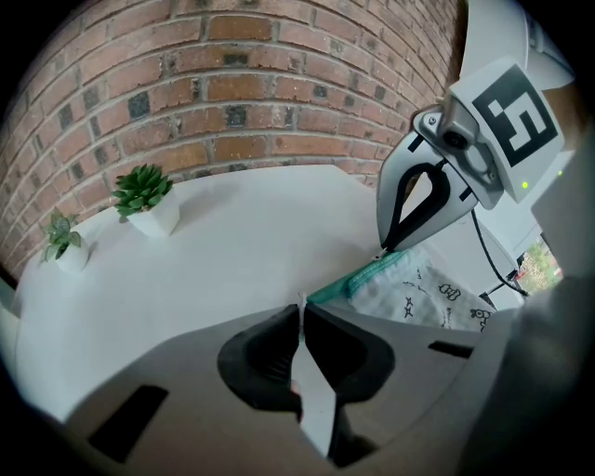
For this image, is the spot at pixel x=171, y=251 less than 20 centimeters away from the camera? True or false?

True.

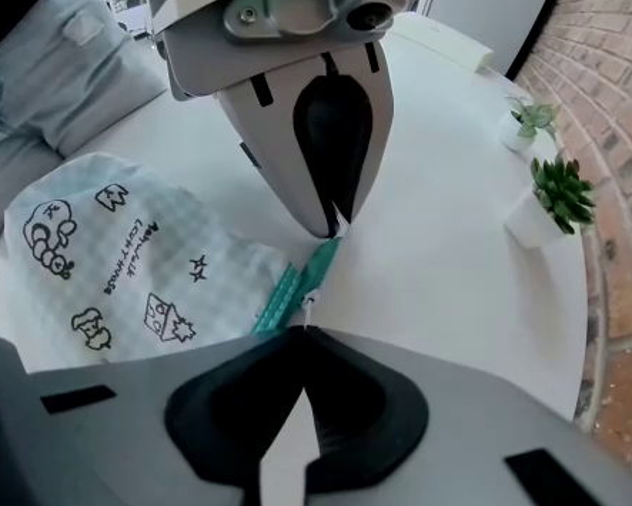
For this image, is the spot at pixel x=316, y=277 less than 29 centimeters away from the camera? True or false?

True.

